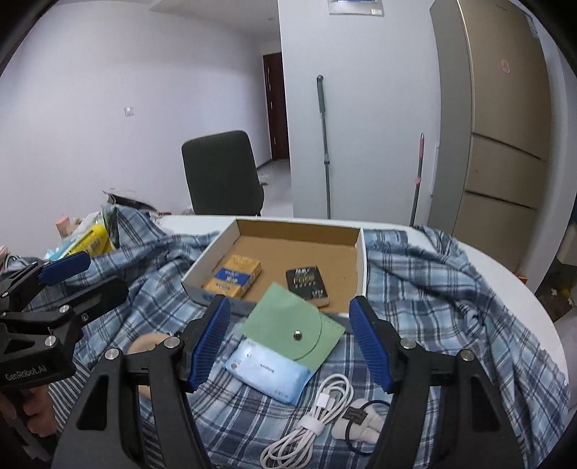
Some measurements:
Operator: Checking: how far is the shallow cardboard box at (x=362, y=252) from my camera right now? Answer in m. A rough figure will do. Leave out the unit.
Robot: 0.32
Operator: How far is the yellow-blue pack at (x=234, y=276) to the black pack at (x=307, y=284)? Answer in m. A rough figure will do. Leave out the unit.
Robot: 0.11
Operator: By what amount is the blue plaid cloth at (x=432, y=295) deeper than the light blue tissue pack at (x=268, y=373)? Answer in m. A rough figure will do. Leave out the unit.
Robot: 0.09
